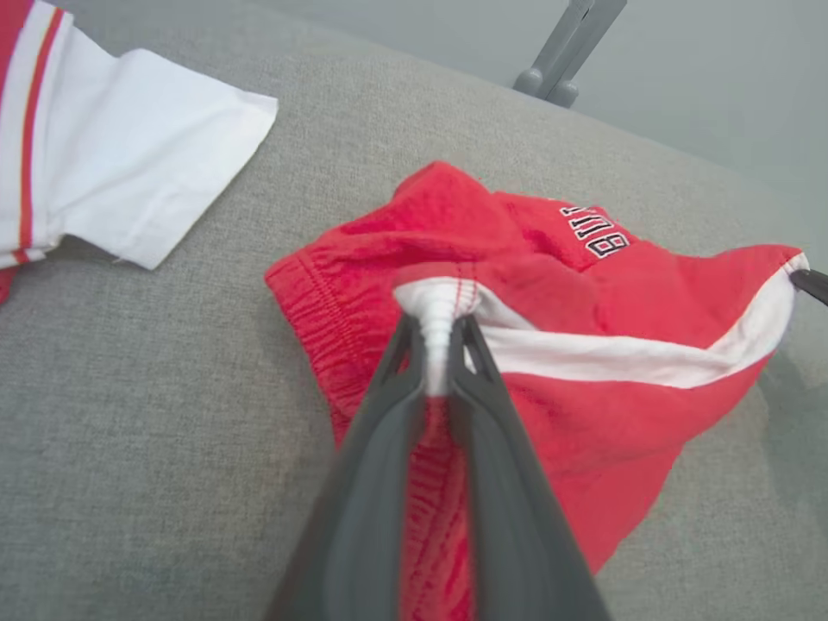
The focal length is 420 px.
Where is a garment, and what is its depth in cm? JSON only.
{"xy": [655, 363], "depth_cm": 16.2}
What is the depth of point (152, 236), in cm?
16.9
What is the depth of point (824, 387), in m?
0.303
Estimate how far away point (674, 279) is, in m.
0.215
